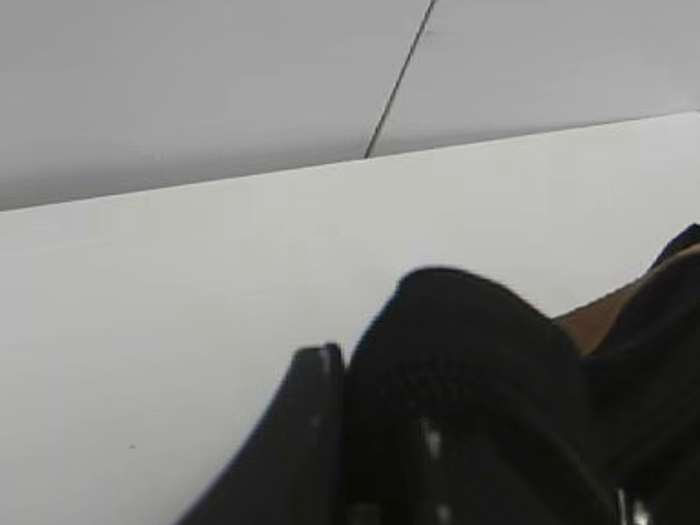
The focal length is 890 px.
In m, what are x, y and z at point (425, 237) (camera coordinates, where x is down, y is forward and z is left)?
(-0.015, 0.552, -0.047)

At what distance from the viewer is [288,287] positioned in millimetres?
476

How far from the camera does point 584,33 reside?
63.8 centimetres

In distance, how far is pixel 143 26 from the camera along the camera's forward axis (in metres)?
0.430

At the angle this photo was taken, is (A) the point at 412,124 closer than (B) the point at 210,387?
No

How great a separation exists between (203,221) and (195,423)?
137 millimetres

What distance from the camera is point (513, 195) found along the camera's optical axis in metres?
0.624

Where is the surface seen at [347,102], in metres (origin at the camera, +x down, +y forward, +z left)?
(-0.101, 0.559, 0.002)

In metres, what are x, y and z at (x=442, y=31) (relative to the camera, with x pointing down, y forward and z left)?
(-0.145, 0.554, -0.058)

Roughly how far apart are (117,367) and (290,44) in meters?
0.205

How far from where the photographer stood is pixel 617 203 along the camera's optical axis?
66.5 cm

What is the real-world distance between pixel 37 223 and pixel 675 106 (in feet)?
1.906

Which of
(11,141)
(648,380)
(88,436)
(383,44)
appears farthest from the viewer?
(383,44)

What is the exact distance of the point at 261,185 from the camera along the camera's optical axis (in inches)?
21.03

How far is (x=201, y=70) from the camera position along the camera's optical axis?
1.550ft

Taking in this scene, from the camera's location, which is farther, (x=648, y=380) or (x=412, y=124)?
(x=412, y=124)

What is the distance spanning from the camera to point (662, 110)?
79.2cm

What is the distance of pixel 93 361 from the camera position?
392 mm

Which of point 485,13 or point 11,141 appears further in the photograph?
point 485,13

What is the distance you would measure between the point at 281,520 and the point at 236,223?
42.5cm

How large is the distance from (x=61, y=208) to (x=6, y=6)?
114 mm

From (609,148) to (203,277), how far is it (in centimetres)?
40.7

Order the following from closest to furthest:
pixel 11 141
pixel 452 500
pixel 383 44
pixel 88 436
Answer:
pixel 452 500, pixel 88 436, pixel 11 141, pixel 383 44
